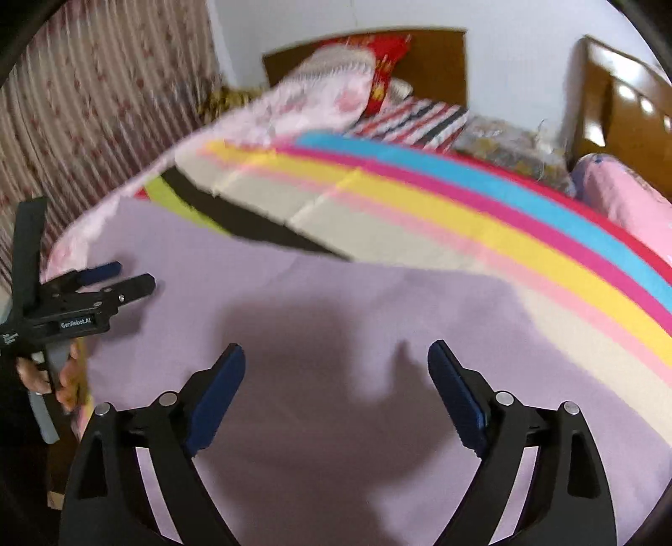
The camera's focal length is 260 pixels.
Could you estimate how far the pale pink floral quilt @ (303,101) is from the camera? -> 95.1 centimeters
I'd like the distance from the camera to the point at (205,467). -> 12.0 centimeters
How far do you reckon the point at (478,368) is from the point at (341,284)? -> 10.4 centimeters
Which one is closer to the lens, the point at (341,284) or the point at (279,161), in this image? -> The point at (341,284)
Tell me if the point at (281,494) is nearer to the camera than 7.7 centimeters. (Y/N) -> N
